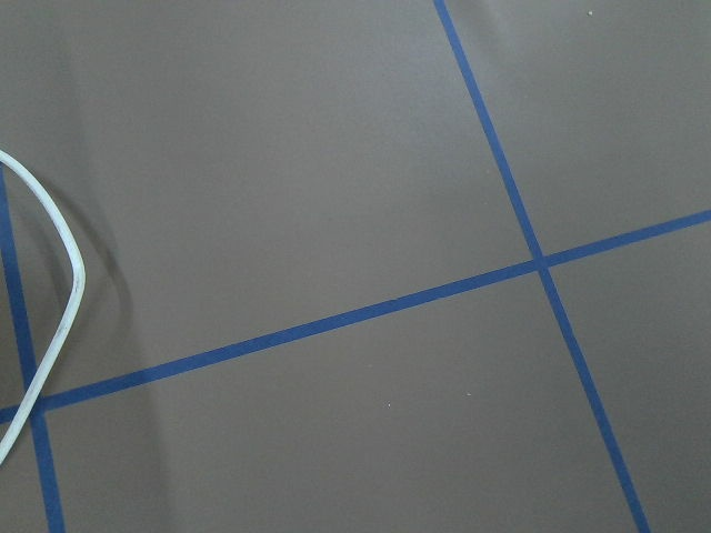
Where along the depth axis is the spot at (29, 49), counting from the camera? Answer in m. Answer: 0.423m
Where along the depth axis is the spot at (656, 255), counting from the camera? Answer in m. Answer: 0.463m
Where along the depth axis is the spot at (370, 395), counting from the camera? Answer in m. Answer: 0.398m
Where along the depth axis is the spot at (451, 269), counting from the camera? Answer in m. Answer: 0.432m
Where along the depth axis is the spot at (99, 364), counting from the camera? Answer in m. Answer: 0.375m
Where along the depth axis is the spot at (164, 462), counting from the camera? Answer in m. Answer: 0.366m
